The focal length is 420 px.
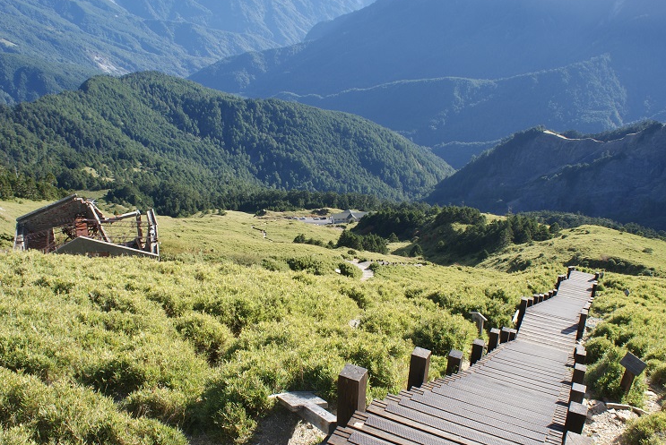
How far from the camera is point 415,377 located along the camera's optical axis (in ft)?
21.8

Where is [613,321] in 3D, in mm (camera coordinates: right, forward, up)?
(11564, 17291, -4113)

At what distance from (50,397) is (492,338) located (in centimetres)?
939

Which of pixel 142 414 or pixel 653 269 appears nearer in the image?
pixel 142 414

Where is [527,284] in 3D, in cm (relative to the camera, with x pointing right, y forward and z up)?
(1230, 2657, -393)

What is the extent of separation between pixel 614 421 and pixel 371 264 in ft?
116

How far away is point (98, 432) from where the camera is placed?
560 centimetres

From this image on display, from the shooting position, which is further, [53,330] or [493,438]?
[53,330]

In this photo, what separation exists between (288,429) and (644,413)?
312 inches

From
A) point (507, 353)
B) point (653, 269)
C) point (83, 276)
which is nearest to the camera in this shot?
point (507, 353)

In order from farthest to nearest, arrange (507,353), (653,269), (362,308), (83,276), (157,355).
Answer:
1. (653,269)
2. (362,308)
3. (83,276)
4. (507,353)
5. (157,355)

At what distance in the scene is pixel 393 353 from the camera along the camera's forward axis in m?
9.95

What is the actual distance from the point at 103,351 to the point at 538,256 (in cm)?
5344

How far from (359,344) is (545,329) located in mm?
8589

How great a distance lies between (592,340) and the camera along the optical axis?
45.1ft

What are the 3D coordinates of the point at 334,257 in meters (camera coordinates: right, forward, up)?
(0.20, 45.15, -3.78)

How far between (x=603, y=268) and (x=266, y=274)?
43.2 m

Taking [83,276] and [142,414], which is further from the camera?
[83,276]

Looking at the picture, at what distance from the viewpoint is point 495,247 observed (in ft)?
226

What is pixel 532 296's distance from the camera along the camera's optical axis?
18.1 metres

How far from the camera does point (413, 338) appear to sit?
12300mm

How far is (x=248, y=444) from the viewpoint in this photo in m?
6.30

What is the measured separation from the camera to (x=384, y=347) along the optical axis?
937 centimetres
